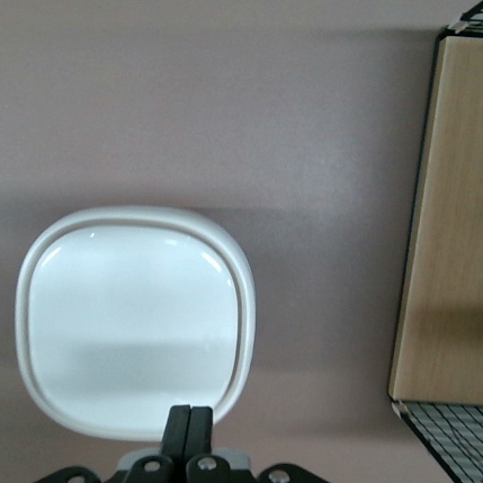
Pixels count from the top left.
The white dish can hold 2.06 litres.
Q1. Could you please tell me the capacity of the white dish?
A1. 2.06 litres

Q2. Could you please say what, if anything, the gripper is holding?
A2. It doesn't appear to be holding anything.

Q3. How far does the thing at (134, 321) lie from the point of view of this shot? Tell me briefly.
A3. Roughly 23.5 centimeters from the viewpoint.

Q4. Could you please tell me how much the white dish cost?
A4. The photo doesn't show what the dish cost, so I can't tell.

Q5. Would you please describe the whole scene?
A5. A shiny white, rounded-square dish lies on a plain greyish-brown surface. To the right is part of a light wood-coloured panel with dark edging and black wire mesh at its ends. A black gripper reaches in from the bottom edge, overlapping the near rim of the dish in the view.

